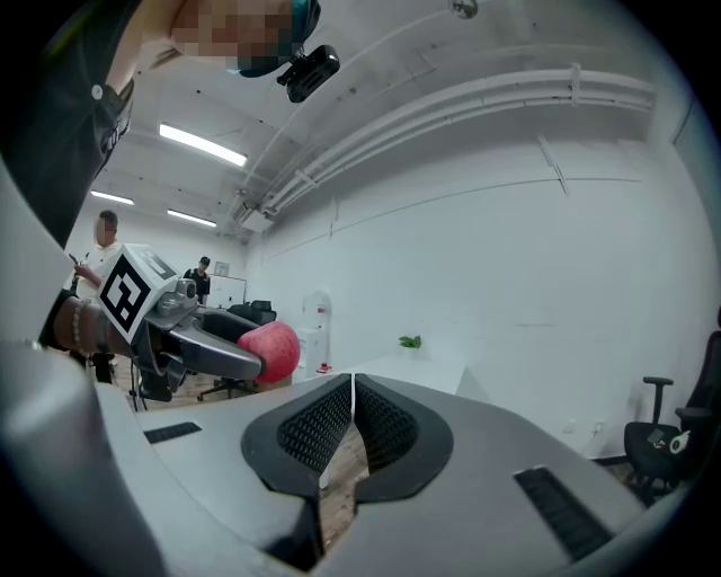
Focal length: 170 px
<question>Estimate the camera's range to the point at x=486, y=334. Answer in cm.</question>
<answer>100.6 cm</answer>
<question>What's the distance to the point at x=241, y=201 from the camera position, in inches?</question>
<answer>115.0 in</answer>
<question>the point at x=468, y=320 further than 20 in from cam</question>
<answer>yep</answer>
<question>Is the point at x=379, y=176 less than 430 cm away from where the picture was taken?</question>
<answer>yep</answer>
